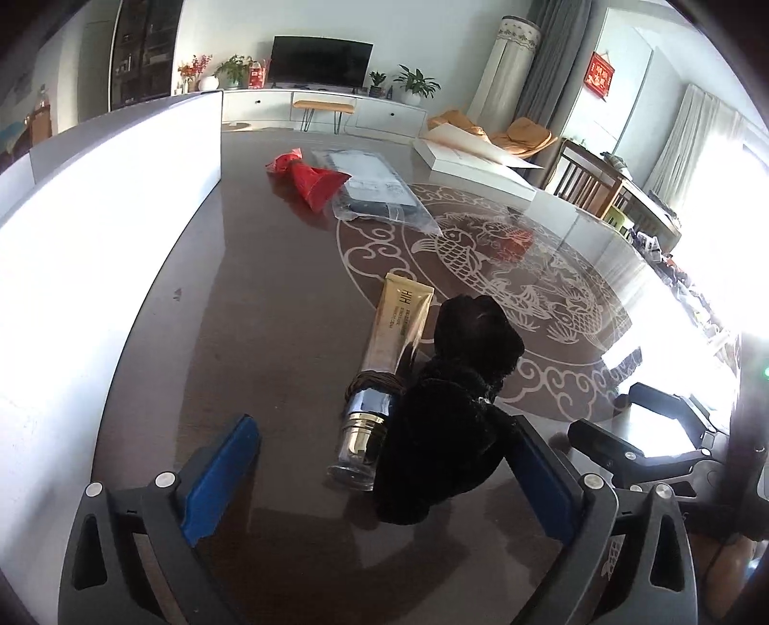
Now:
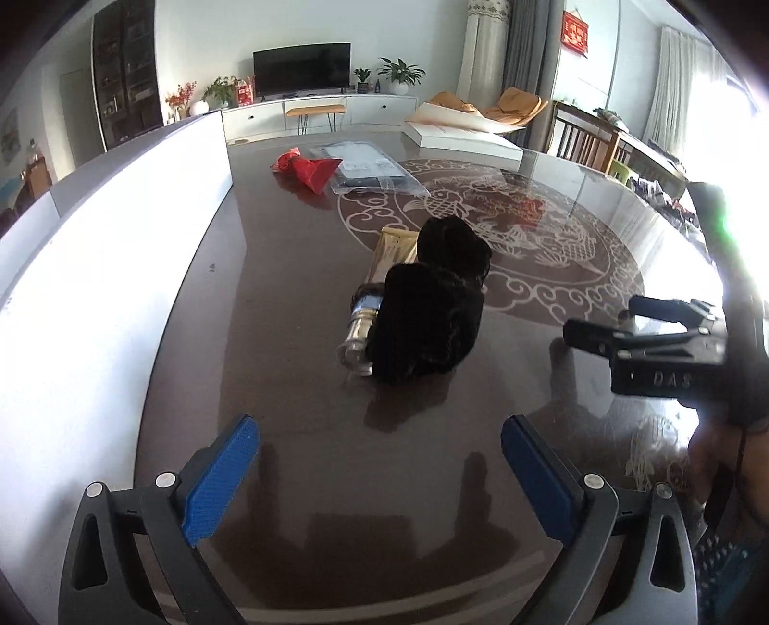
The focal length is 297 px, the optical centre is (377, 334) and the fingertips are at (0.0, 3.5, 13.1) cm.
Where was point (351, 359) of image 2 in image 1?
[346, 476]
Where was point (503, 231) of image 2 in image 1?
[517, 293]
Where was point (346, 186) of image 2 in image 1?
[350, 210]
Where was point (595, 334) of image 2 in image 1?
[604, 445]
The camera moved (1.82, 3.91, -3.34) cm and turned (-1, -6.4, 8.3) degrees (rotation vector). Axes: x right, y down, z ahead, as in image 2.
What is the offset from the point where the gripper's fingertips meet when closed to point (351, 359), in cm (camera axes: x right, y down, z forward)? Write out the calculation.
Same point in image 1: (346, 476)
Lens distortion: too large to triangulate
Depth by eye: about 13.5 cm
Right of the camera = (x - centre x) * depth / focal length = (351 - 377) * 13.5 / 297 = -1.2 cm
Down from the camera = (y - centre y) * depth / focal length = (359 - 334) * 13.5 / 297 = 1.1 cm
Offset = (right, down, depth) - fingertips = (-1.2, 1.1, 13.5) - (0.0, 3.5, 13.1) = (-1.2, -2.4, 0.4) cm
Between the fingers? no
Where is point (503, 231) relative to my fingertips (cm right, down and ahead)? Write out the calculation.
Same point in image 1: (517, 293)
Lens distortion: too large to triangulate
Depth by eye: about 24.9 cm
Right of the camera: about 11.9 cm
Down from the camera: about -9.7 cm
Offset = (right, down, depth) - fingertips = (11.9, -9.7, 24.9) - (0.0, 3.5, 13.1) = (11.9, -13.2, 11.8) cm
Between the fingers? no
